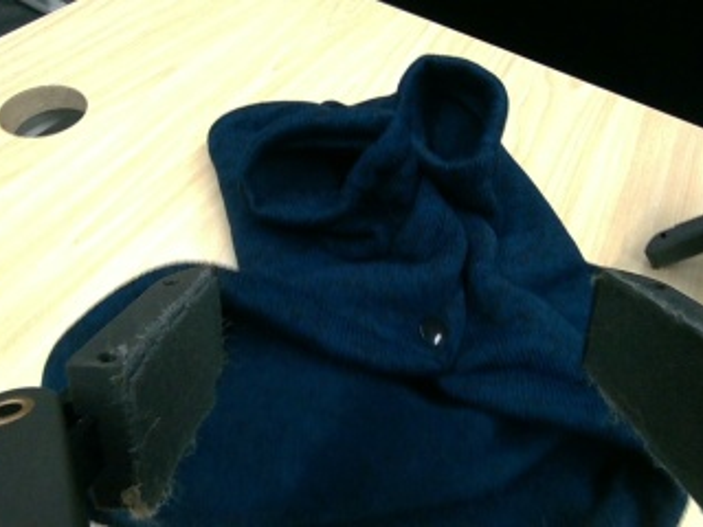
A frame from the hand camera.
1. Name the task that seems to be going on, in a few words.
Handling or folding a garment
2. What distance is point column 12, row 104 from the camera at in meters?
0.300
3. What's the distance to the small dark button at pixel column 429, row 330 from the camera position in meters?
0.185
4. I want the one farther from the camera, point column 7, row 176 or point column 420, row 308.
point column 7, row 176
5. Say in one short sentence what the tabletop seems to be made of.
The tabletop seems to be made of light wood or a wood-look laminate.
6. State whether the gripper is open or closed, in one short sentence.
The gripper is open.
